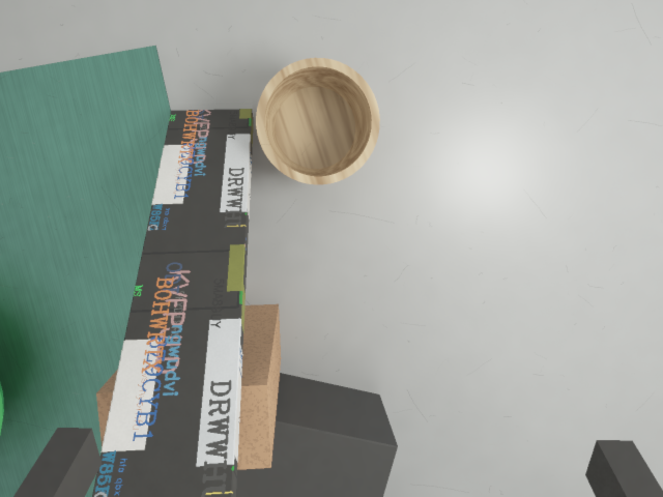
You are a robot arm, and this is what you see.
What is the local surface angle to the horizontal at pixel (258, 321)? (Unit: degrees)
About 90 deg
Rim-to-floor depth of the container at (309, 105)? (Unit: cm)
About 4.9 centimeters
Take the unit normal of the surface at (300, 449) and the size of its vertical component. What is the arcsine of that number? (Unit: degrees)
About 90 deg
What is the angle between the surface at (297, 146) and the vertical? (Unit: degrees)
About 90 deg
